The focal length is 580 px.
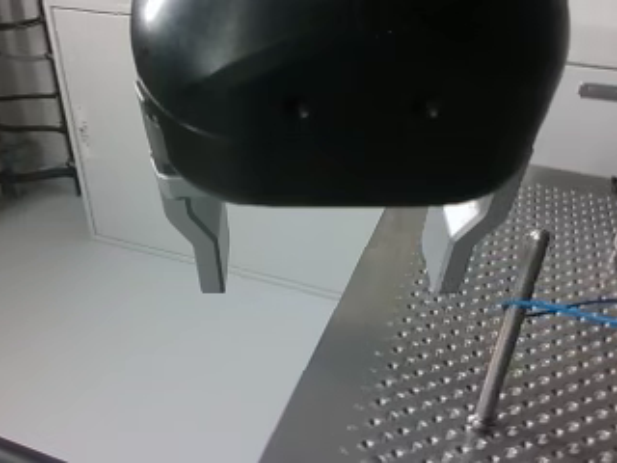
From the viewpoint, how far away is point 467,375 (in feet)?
1.49

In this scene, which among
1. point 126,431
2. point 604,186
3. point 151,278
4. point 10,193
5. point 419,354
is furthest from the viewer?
point 10,193

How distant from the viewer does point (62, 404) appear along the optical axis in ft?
4.19

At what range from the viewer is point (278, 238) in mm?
1575

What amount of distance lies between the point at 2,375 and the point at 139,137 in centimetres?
67.6

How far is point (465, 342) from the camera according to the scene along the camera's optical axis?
1.607 feet

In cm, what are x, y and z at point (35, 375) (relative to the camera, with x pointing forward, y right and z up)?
(134.7, -64.0, -33.7)

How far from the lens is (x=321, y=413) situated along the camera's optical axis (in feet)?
1.35

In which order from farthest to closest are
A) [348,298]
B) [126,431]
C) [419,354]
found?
1. [126,431]
2. [348,298]
3. [419,354]

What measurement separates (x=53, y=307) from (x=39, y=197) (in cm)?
64.9

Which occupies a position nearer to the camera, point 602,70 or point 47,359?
point 602,70

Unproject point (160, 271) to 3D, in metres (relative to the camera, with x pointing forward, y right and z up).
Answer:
(1.705, -0.434, -0.116)

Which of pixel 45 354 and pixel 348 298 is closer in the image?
pixel 348 298

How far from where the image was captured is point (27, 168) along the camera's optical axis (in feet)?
6.66

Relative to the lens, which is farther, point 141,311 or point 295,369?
point 141,311

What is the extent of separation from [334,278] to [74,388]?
27.74 inches

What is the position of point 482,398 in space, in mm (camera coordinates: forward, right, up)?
(400, 118, -113)

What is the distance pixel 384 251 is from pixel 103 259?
1.34 metres

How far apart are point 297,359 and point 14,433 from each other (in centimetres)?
64.3

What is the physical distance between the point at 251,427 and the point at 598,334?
0.89 m

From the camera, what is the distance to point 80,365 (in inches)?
54.18

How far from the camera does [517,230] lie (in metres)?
0.65

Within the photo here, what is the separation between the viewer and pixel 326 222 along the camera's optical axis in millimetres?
1499
